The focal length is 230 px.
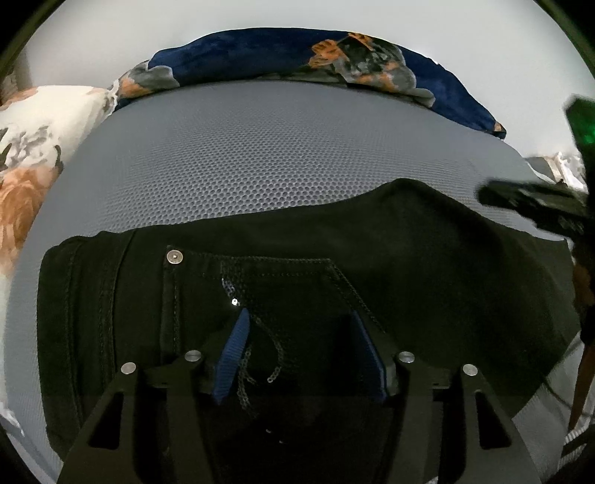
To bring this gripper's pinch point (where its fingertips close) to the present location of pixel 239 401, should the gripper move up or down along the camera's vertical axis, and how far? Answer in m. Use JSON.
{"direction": "down", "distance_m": 0.044}

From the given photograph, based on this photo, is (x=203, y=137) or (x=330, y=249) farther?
(x=203, y=137)

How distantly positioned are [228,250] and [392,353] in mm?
108

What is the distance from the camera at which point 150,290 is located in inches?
4.54

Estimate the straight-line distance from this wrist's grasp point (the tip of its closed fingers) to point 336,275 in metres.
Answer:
0.033

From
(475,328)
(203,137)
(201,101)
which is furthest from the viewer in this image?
(201,101)

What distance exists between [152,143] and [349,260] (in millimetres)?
264

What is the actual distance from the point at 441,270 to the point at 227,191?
0.189 meters

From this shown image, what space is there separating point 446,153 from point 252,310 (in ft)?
1.149

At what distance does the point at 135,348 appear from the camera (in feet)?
0.316

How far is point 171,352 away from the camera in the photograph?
0.101 m

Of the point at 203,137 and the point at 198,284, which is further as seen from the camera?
the point at 203,137

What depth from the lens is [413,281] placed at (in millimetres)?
148

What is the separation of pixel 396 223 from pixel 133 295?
197 millimetres

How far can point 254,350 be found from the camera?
11.4cm

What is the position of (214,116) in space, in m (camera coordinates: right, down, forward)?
(-0.114, -0.181, 0.255)

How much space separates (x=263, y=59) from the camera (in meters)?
0.299

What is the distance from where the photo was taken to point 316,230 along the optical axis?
0.160 meters

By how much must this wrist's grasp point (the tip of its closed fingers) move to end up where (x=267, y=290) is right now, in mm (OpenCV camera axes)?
(-18, -12, 1)

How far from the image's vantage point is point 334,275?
0.461 feet

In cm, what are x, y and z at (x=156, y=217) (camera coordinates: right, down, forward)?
(-11.9, -2.8, 16.4)

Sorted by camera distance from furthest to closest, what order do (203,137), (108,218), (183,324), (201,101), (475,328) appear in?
(201,101) > (203,137) > (108,218) > (475,328) > (183,324)

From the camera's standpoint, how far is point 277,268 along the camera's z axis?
13.7 cm

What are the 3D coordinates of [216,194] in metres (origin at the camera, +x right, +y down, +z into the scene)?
(-0.070, -0.048, 0.182)

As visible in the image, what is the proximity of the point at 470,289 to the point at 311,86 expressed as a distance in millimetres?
403

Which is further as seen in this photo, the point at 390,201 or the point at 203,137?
the point at 203,137

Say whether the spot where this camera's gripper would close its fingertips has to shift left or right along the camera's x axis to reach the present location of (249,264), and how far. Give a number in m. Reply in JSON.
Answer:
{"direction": "left", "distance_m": 0.029}
